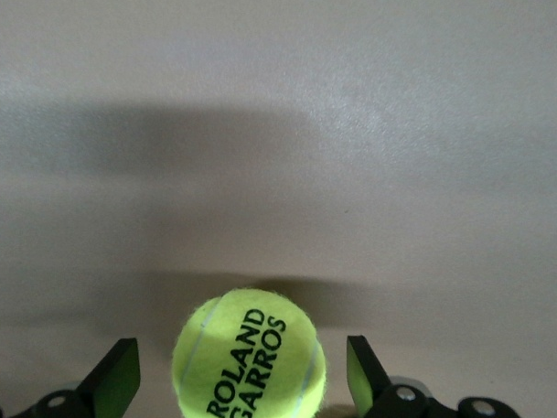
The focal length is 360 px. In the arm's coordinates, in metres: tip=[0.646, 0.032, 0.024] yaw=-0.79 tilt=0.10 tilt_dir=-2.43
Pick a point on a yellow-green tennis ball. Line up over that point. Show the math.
Yellow-green tennis ball: at (249, 371)
Spot straight below the gripper: (243, 344)
Error right in the picture ≈ 0.004 m
Error up in the picture ≈ 0.010 m (measured in the arm's xy plane; from this camera angle, the point appears below the landing spot)
Picture right, in the arm's axes = (cos(yaw), sin(yaw)) = (cos(-0.79), sin(-0.79)) = (0.704, -0.710)
Picture up, in the arm's axes = (-sin(yaw), cos(yaw)) = (0.710, 0.704)
Move = error right · picture right + error up · picture up = 0.004 · (0.704, -0.710) + 0.010 · (0.710, 0.704) = (0.010, 0.004) m
Goal = tip + move = (0.646, 0.032) + (0.010, 0.004) = (0.656, 0.036) m
Distance to move = √(0.010² + 0.004²) = 0.011 m
Lined up already (within 0.02 m)? 0.011 < 0.02, so yes
